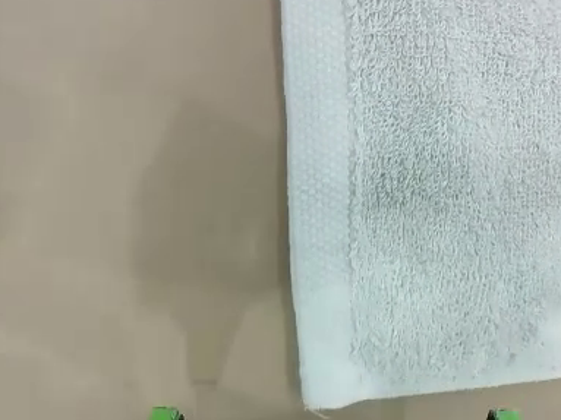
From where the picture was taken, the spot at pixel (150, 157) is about 14.5 cm away.
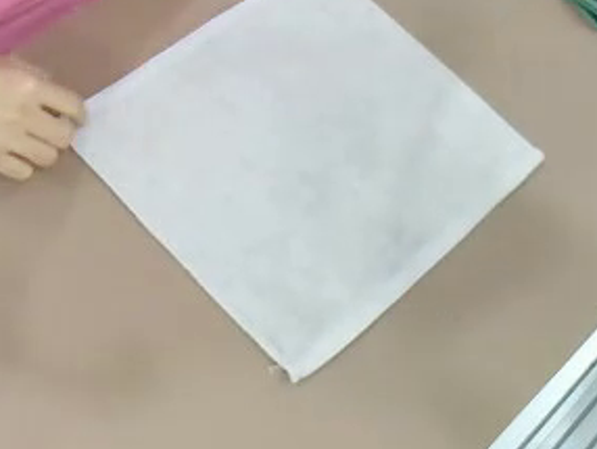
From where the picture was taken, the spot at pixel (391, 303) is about 67.1 cm away.
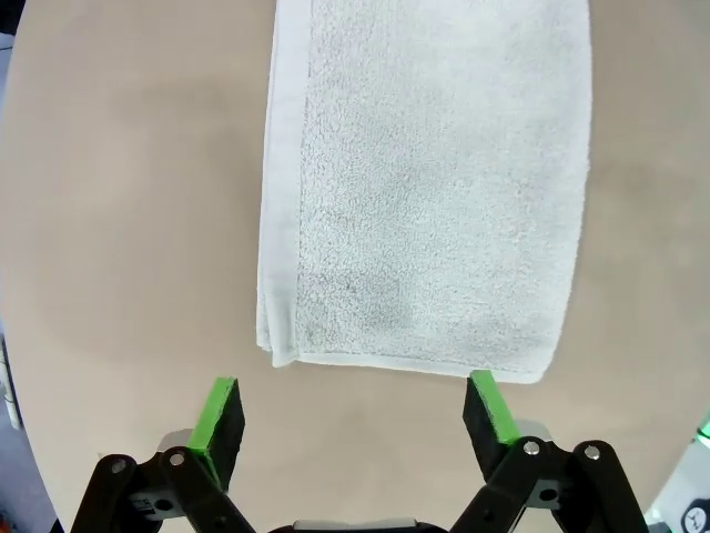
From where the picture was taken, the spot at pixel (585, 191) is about 19.9 cm away.
